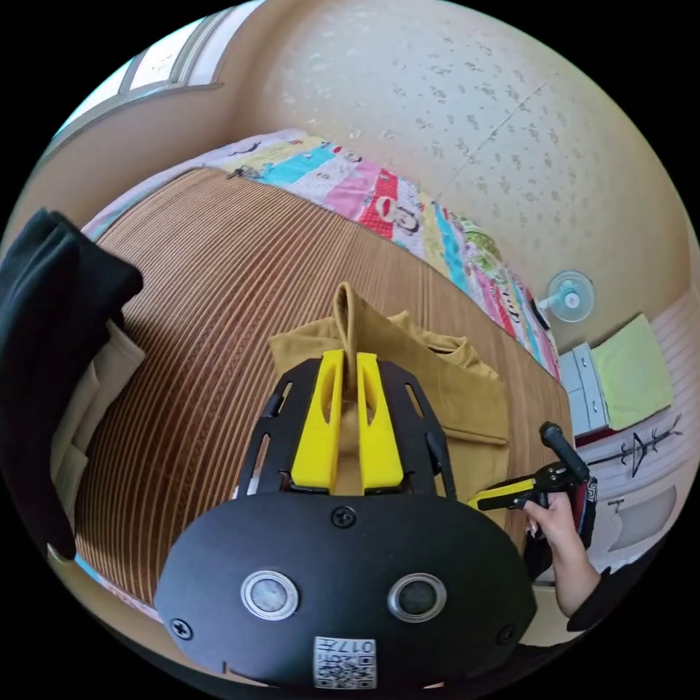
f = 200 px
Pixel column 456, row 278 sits 58.7cm from the camera.
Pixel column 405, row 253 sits 48.9cm from the camera.
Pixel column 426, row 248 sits 56.8cm from the camera.
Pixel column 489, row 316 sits 61.9cm from the camera.
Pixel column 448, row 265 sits 60.1cm from the camera.
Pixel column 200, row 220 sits 27.4cm from the camera.
